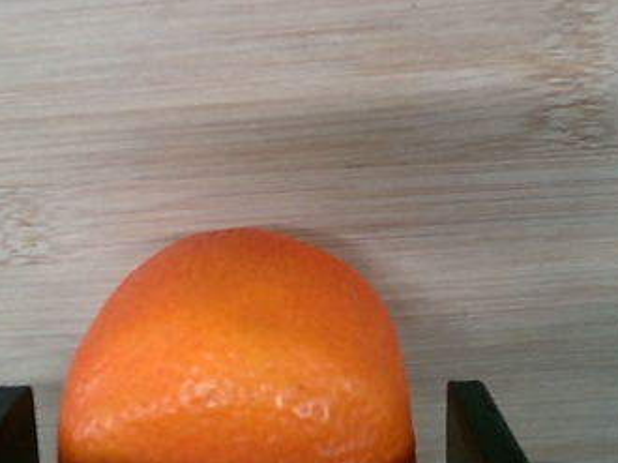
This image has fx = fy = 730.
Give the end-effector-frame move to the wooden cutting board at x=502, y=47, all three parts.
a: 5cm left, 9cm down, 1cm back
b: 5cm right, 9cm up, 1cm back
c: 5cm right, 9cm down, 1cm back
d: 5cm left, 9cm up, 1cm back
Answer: b
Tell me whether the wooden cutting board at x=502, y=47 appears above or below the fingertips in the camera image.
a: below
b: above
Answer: b
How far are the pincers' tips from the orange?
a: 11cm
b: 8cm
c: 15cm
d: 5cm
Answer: d
